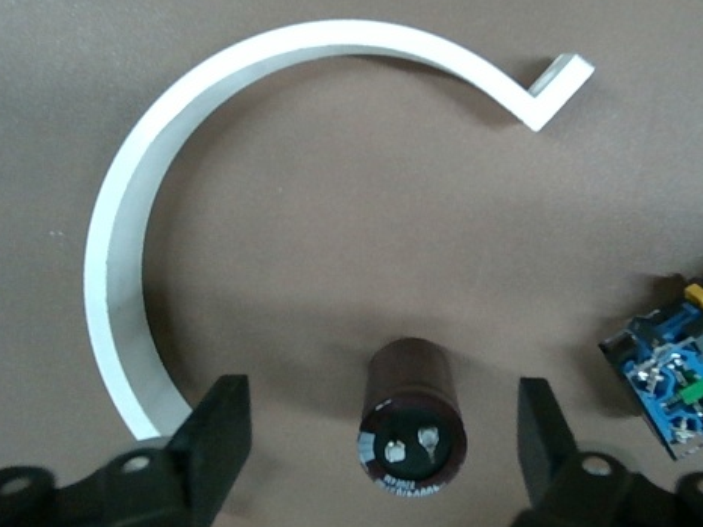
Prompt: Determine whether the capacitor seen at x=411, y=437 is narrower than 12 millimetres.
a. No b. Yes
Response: a.

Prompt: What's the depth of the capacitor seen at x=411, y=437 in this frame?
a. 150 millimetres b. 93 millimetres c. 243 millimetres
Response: a.

